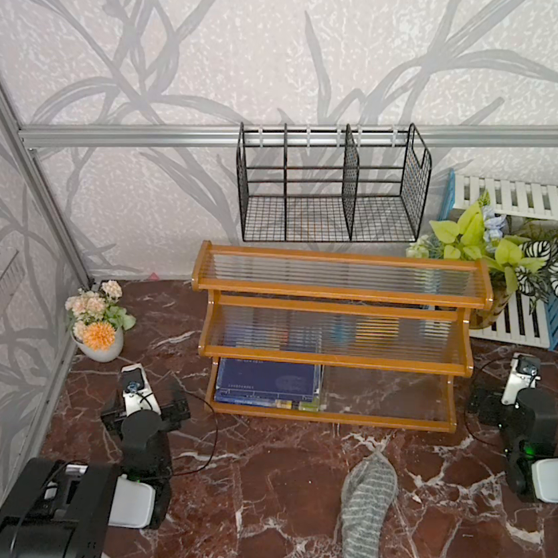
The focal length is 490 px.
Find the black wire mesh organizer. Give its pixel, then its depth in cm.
(319, 184), 107.3 cm
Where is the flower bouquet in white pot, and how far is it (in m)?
(97, 320), 0.999 m
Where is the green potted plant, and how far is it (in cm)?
(477, 233), 94.3 cm
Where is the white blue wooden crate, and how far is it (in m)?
(541, 320), 1.133 m
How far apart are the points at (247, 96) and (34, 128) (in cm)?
42.0
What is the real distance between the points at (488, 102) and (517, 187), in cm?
18.7
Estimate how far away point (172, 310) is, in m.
1.175
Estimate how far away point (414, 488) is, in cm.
89.9
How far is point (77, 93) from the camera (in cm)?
91.3
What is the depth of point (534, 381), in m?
0.830
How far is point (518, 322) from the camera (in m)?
1.127
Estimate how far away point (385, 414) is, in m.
0.989
